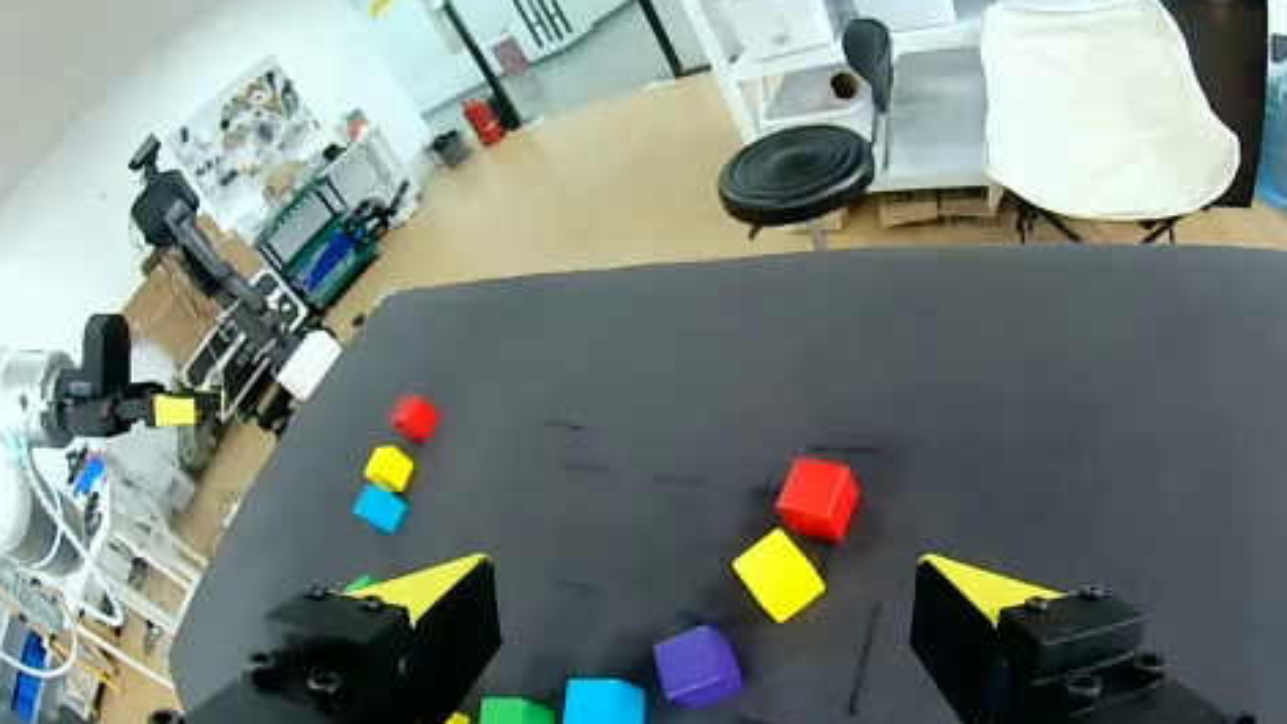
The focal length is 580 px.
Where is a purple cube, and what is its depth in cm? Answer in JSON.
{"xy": [698, 667], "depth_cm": 23.7}
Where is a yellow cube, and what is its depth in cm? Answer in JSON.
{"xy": [782, 580], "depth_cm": 25.7}
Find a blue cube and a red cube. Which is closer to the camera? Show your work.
Blue cube: pixel (607, 708), depth: about 23.8 cm
Red cube: pixel (821, 493), depth: about 28.0 cm
Depths: 23.8 < 28.0
Answer: blue cube
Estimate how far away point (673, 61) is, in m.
3.36
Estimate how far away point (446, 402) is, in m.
0.52
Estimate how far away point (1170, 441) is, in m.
0.24
